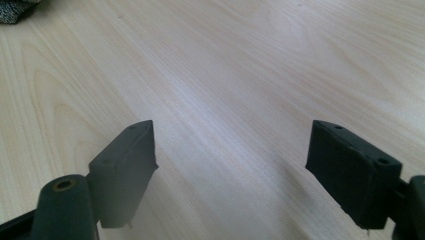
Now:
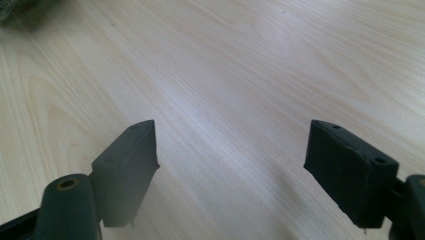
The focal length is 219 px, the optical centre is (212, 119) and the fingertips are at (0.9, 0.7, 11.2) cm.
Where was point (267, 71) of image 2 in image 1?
[283, 67]
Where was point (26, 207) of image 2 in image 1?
[30, 207]
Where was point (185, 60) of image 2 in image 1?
[197, 55]
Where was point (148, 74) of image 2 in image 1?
[158, 69]
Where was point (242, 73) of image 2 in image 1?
[257, 69]
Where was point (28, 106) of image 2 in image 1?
[33, 101]
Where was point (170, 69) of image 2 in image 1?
[181, 64]
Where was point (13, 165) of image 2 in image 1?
[18, 163]
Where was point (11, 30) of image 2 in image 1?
[15, 21]
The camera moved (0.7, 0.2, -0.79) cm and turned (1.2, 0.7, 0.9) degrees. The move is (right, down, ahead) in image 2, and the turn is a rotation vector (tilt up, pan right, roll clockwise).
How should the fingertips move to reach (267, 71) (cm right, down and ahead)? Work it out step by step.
Match in image 1: (283, 67)
Lens distortion: small
Corrected for the turn = (283, 67) rotated by (-1.2, -0.7, -0.9) degrees = (279, 71)
Shift in x = 279 - 267 = 12 px
Pixels from centre = 279 - 212 = 67 px
Depth = (focal length × move right - pixels from centre × move ahead) / shift = (219 × 0.7 - 67 × (-0.79)) / 12 = (153.3 - (-52.93)) / 12 = 206.23 / 12 = 17.2 cm
Right of the camera = (x - centre x) × depth / focal length = (267 - 212) × 17.2 / 219 = 4.3 cm
Down from the camera = (y - centre y) × depth / focal length = (71 - 119) × 17.2 / 219 = -3.8 cm
Offset = (right, down, depth) - fingertips = (4.3, -3.8, 17.2) - (0.9, 0.7, 11.2) = (3.4, -4.5, 6.0) cm
Between the fingers? no
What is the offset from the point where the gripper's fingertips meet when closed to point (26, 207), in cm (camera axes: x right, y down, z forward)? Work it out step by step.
Match in image 1: (30, 207)
Lens distortion: small
Corrected for the turn = (30, 207) rotated by (-1.2, -0.7, -0.9) degrees = (25, 216)
Shift in y = 216 - 207 = 9 px, too small to triangulate
Depth ≈ 11.8 cm
Right of the camera = (x - centre x) × depth / focal length = (26 - 212) × 11.8 / 219 = -10.0 cm
Down from the camera = (y - centre y) × depth / focal length = (207 - 119) × 11.8 / 219 = 4.7 cm
Offset = (right, down, depth) - fingertips = (-10.0, 4.7, 11.8) - (0.9, 0.7, 11.2) = (-10.9, 4.0, 0.6) cm
Between the fingers? no
